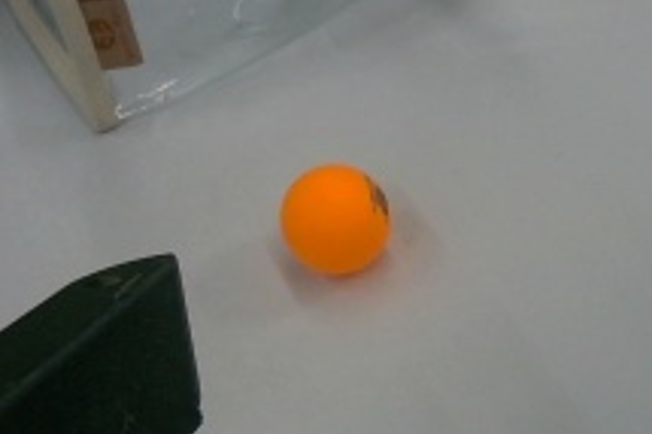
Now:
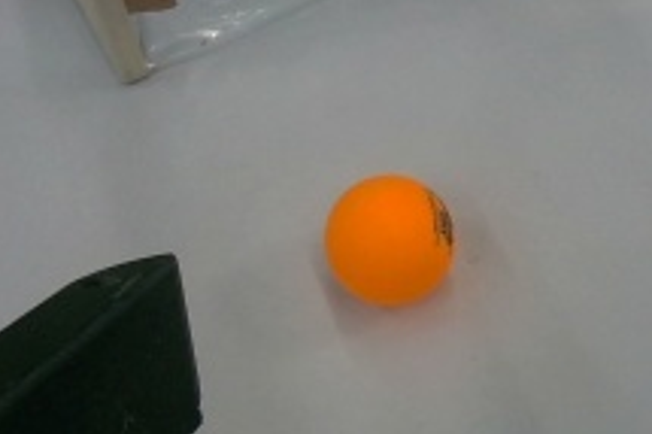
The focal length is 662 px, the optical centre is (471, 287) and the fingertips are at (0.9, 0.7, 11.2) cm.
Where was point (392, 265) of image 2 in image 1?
[338, 235]
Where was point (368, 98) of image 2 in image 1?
[310, 126]
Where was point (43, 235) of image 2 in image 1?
[29, 255]
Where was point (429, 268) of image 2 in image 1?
[369, 235]
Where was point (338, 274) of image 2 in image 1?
[293, 252]
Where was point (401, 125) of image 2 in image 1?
[339, 144]
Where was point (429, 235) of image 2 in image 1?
[366, 204]
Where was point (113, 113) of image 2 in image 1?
[88, 157]
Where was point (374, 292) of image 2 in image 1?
[325, 263]
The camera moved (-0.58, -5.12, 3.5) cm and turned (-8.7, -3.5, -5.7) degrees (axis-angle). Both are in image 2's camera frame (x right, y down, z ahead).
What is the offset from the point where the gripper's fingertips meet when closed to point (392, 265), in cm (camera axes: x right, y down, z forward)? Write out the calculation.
Same point in image 1: (338, 235)
Lens distortion: small
Corrected for the turn = (338, 235) rotated by (8.7, 3.5, 5.7) degrees = (388, 122)
Shift in y = 122 - 265 = -143 px
Pixels from centre = 122 - 287 = -165 px
Depth = (focal length · move down - pixels from centre · move ahead) / shift = (662 · (-5.12) - (-165) · 3.5) / (-143) = (-3389.44 - (-577.5)) / (-143) = -2811.94 / (-143) = 19.7 cm
Right of the camera = (x - centre x) · depth / focal length = (392 - 471) · 19.7 / 662 = -2.4 cm
Down from the camera = (y - centre y) · depth / focal length = (265 - 287) · 19.7 / 662 = -0.7 cm
From the fingertips = (right, down, depth) - fingertips = (-2.4, -0.7, 19.7) - (0.9, 0.7, 11.2) = (-3.3, -1.4, 8.5) cm
Between the fingers? no
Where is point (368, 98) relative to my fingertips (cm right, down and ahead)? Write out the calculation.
Same point in image 1: (310, 126)
Lens distortion: small
Corrected for the turn = (310, 126) rotated by (8.7, 3.5, 5.7) degrees = (368, 3)
Shift in y = 3 - 98 = -95 px
Pixels from centre = 3 - 287 = -284 px
Depth = (focal length · move down - pixels from centre · move ahead) / shift = (662 · (-5.12) - (-284) · 3.5) / (-95) = (-3389.44 - (-994)) / (-95) = -2395.44 / (-95) = 25.2 cm
Right of the camera = (x - centre x) · depth / focal length = (368 - 471) · 25.2 / 662 = -3.9 cm
Down from the camera = (y - centre y) · depth / focal length = (98 - 287) · 25.2 / 662 = -7.2 cm
From the fingertips = (right, down, depth) - fingertips = (-3.9, -7.2, 25.2) - (0.9, 0.7, 11.2) = (-4.8, -7.9, 14.0) cm
Between the fingers? no
